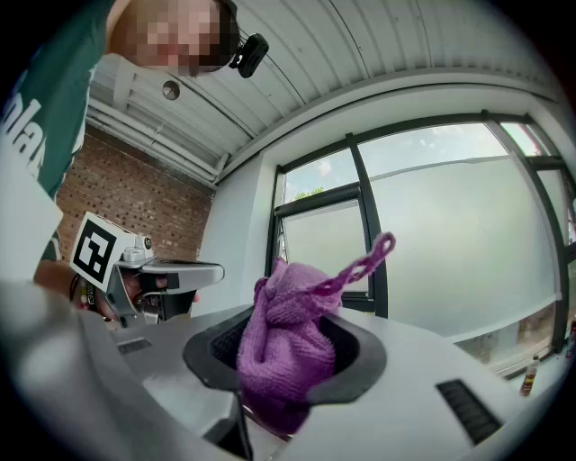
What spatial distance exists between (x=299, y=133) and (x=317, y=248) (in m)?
1.13

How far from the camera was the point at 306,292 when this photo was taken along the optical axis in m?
0.08

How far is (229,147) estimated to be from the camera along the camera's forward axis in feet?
5.27

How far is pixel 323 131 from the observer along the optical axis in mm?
1109

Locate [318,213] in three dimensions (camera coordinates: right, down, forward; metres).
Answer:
(0.275, -0.191, 1.204)

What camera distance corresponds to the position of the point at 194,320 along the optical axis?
2.50 inches

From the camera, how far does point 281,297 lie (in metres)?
0.08

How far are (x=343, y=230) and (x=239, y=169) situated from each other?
1.50 meters

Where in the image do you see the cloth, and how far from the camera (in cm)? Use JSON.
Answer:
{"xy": [288, 347], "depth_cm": 6.2}

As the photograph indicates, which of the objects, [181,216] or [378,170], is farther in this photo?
[181,216]

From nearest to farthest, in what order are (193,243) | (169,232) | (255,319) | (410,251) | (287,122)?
(255,319), (410,251), (287,122), (169,232), (193,243)

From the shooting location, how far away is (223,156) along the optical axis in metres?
1.66

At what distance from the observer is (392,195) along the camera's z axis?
0.81m

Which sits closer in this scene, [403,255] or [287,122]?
[403,255]

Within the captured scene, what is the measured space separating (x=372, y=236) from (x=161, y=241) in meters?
2.10

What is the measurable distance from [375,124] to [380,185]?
67.4cm

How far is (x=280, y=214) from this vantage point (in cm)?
130.8

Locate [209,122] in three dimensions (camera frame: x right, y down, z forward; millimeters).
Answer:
(-938, -1353, 1213)
